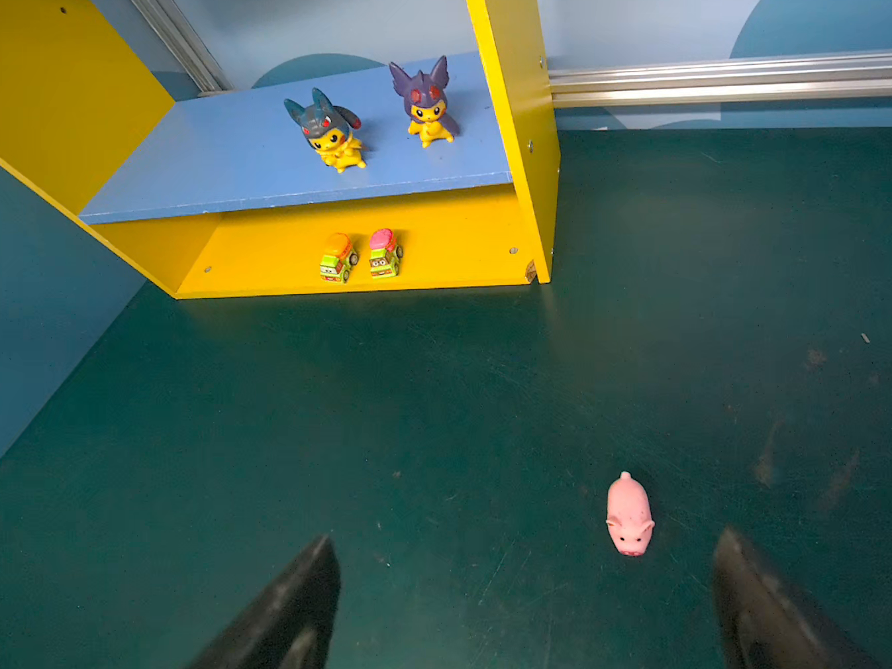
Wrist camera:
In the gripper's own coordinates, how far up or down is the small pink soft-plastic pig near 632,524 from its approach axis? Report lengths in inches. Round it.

7 in down

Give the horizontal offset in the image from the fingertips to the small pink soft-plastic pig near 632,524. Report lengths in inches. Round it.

3 in to the right

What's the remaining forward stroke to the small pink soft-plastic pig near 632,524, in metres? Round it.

0.16 m

